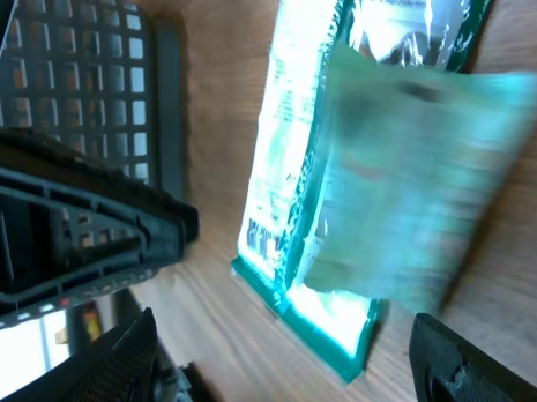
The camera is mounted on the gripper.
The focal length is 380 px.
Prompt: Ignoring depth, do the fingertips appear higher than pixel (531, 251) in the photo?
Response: No.

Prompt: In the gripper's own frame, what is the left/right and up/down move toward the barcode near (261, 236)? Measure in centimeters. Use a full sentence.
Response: It's 1.7 cm to the left and 7.5 cm down in the gripper's frame.

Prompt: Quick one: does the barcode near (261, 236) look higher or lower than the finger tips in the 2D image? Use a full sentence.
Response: In the 2D image, the barcode near (261, 236) appears higher than the finger tips.

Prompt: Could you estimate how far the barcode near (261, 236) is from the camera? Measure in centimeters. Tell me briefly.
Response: The camera is 28.0 cm from the barcode near (261, 236).

